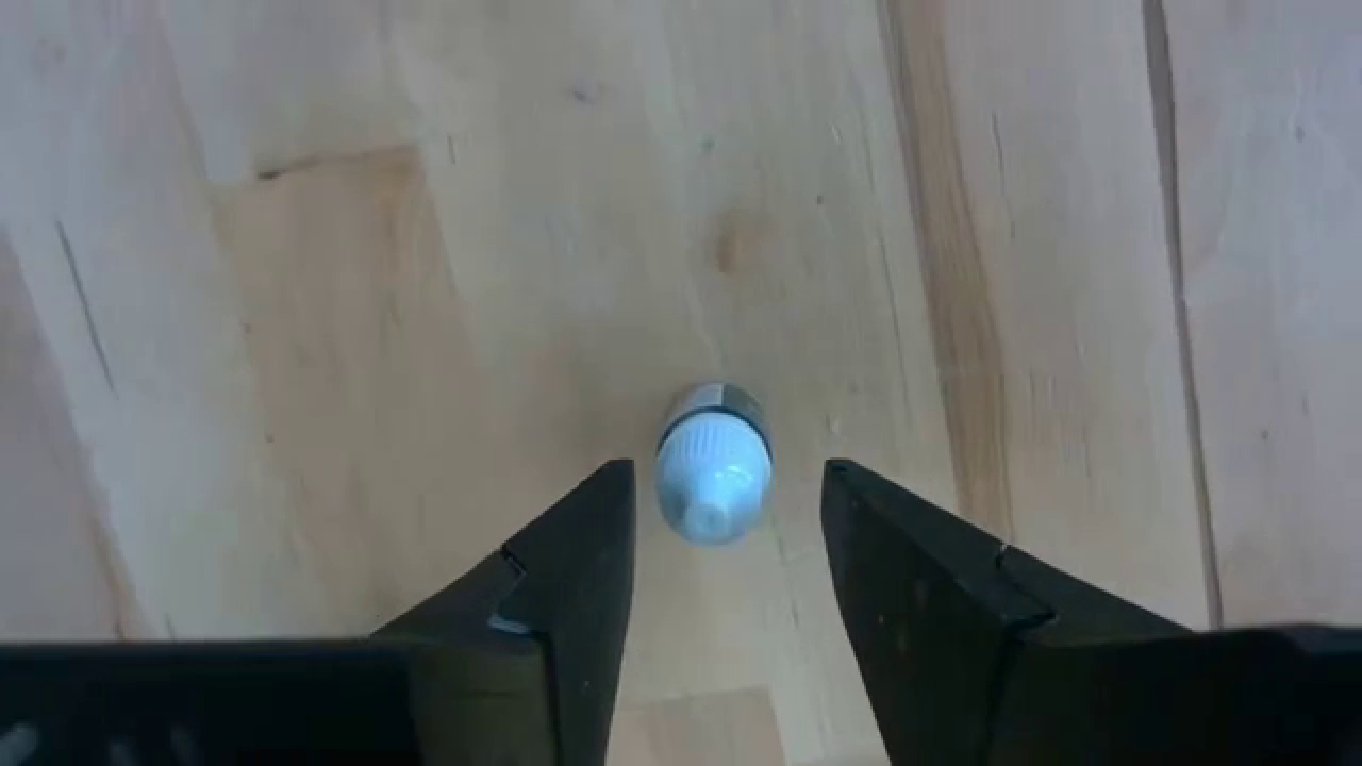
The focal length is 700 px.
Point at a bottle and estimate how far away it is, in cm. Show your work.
Pixel: (716, 445)
Edges: (658, 463), (771, 463)
Span in pixels = 771 - 658 = 113 px
Actual span ≈ 1.7 cm
Distance = focal length × actual span / span in pixels = 700 × 1.7 / 113 = 10.5 cm
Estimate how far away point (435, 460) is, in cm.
14.2
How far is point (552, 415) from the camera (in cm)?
13.9
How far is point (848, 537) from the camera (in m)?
0.099
